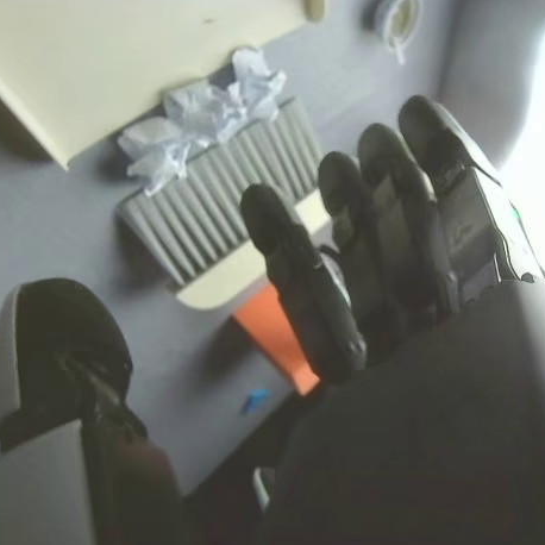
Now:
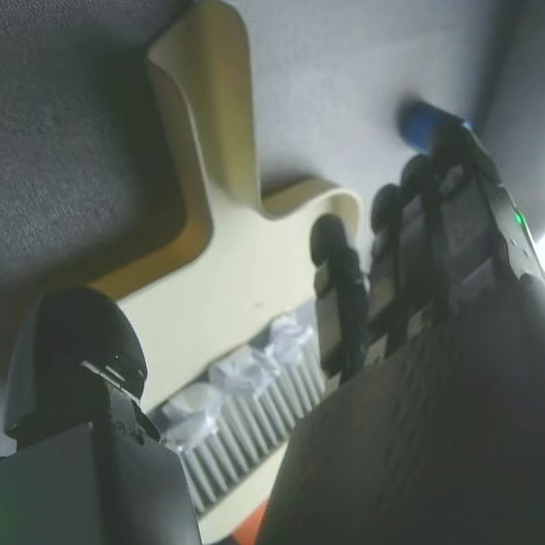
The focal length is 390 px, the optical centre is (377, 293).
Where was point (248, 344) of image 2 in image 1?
[207, 79]
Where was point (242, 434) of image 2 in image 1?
[224, 201]
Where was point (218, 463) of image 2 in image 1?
[201, 228]
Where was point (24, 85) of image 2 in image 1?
out of view
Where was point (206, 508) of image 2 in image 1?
[198, 271]
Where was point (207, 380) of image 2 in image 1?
[164, 114]
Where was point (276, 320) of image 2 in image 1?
[238, 53]
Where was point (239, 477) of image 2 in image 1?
[229, 247]
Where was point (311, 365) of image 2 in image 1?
[297, 138]
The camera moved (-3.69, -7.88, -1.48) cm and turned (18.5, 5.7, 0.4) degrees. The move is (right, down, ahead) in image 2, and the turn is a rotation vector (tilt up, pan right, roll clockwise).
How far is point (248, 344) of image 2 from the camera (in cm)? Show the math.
In image 1: (207, 79)
Lens distortion: small
Without the rotation = (207, 79) rotated by (-18.5, -5.7, -0.4) degrees = (180, 218)
Shift in y = 218 - 344 = -126 px
Pixels from centre = 218 - 293 = -75 px
Depth = (focal length * move down - pixels from centre * move ahead) / shift = (390 * (-7.88) - (-75) * (-1.48)) / (-126) = (-3073.2 - 111) / (-126) = -3184.2 / (-126) = 25.3 cm
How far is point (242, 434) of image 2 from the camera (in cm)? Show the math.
In image 1: (224, 201)
Lens distortion: small
Without the rotation = (224, 201) rotated by (-18.5, -5.7, -0.4) degrees = (181, 329)
Shift in y = 329 - 434 = -105 px
Pixels from centre = 329 - 293 = 36 px
Depth = (focal length * move down - pixels from centre * move ahead) / shift = (390 * (-7.88) - 36 * (-1.48)) / (-105) = (-3073.2 - (-53.28)) / (-105) = -3019.92 / (-105) = 28.8 cm
